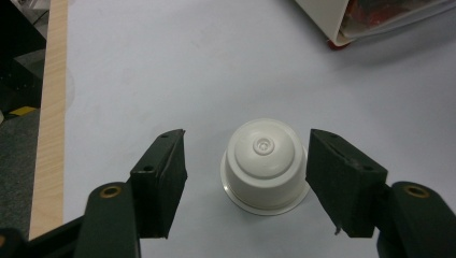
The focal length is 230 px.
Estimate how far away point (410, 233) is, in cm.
5.1
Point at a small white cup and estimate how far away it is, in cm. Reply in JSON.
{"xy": [267, 187], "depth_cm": 10.8}
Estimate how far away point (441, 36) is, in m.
0.168
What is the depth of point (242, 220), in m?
0.128
